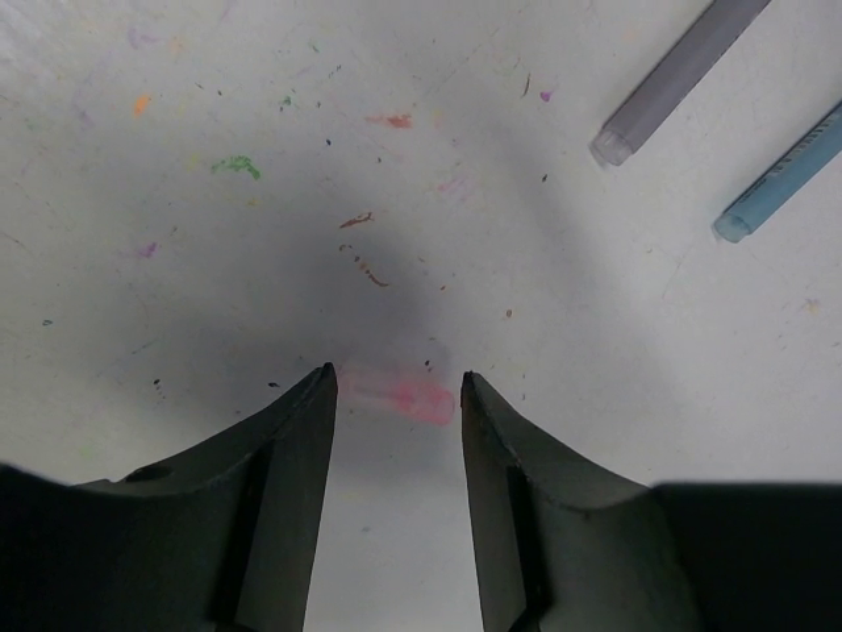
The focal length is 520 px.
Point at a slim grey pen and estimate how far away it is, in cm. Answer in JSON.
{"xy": [678, 82], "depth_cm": 14.3}
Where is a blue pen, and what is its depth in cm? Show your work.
Location: (783, 178)
Endpoints: (775, 163), (799, 189)
Span in pixels = √((799 − 775)² + (189 − 163)²) = 35 px
True span ≈ 1.2 cm
Distance from the camera = focal length × true span / span in pixels = 520 × 1.2 / 35 = 17.8 cm
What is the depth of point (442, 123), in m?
0.131
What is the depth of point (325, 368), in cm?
14.3
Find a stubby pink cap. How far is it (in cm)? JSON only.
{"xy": [397, 396], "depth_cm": 17.2}
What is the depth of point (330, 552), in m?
0.199
